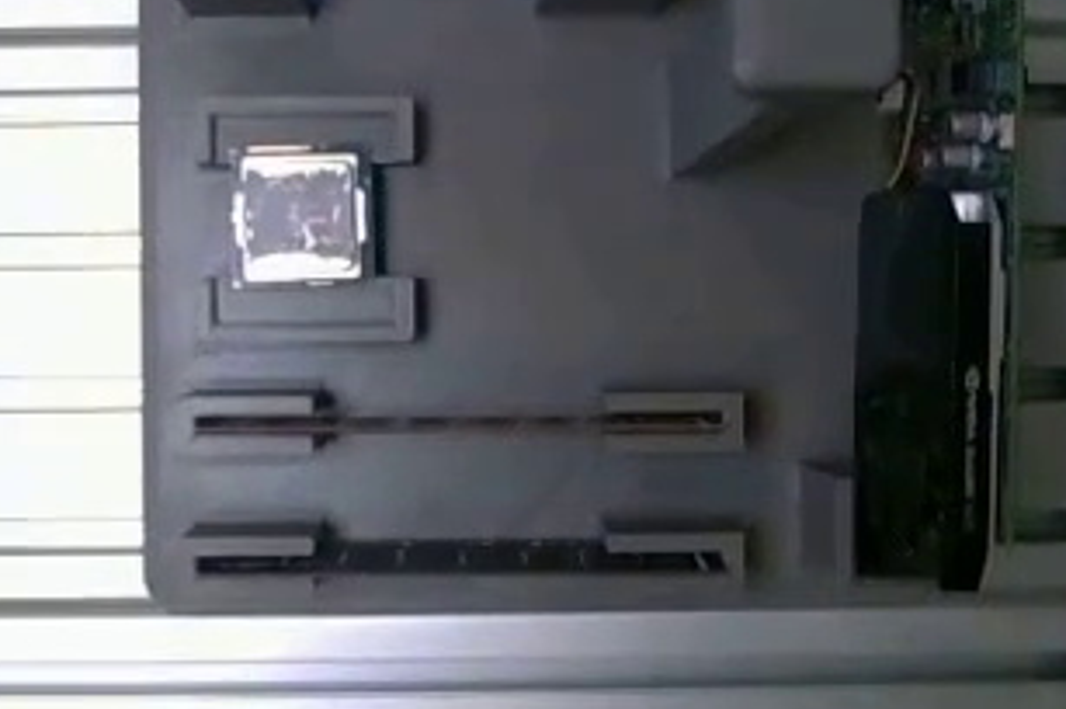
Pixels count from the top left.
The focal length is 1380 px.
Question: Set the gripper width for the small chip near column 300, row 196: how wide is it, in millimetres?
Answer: 35 millimetres

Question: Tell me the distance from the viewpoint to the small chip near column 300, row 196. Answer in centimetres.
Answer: 35.9 centimetres

